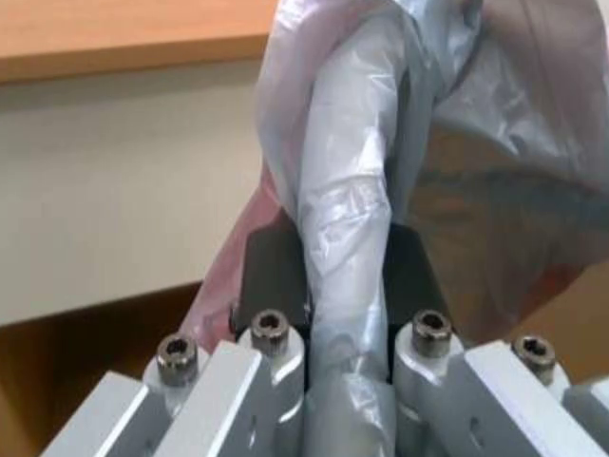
### whether the spot at pixel (265, 332) is farther from the viewer than the spot at pixel (536, 48)
True or false?
False

### If you measured straight from the spot at pixel (580, 191) to the spot at pixel (492, 131) with a ruler, what would you get, in centimetres? No need to be exact. Digits only.
4

### Compute the depth of the spot at pixel (38, 243) in camera coordinates. Report lengths in centimetres. No need to be exact. Digits only.
34

### How much distance separates the camera from the spot at pixel (580, 191), in centimetres? No need to be exact. Digits only.
14

